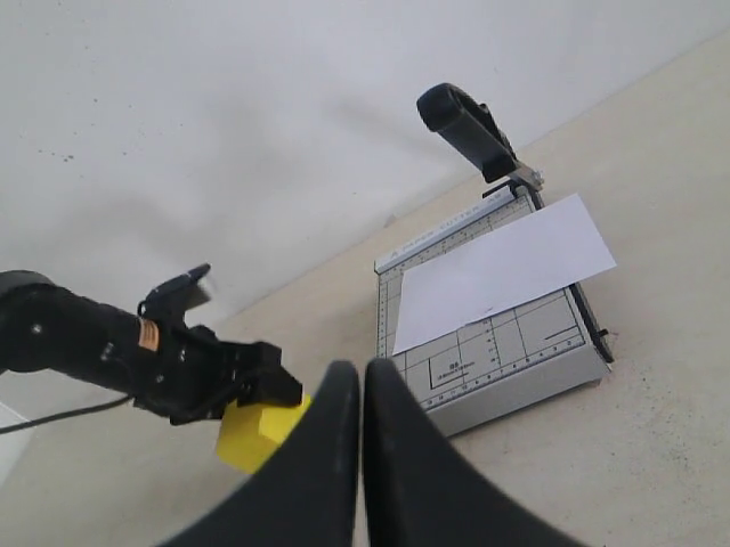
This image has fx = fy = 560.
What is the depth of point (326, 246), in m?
0.777
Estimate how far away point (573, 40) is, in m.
0.603
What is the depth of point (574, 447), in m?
0.369
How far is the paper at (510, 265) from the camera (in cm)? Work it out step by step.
Real size ≈ 18.4 cm
Endpoints: (400, 312), (596, 229)
Apparent size = √((596 − 400)² + (312 − 229)²) = 213 px
Distance from the camera = focal length × real size / apparent size = 560 × 18.4 / 213 = 48.4 cm
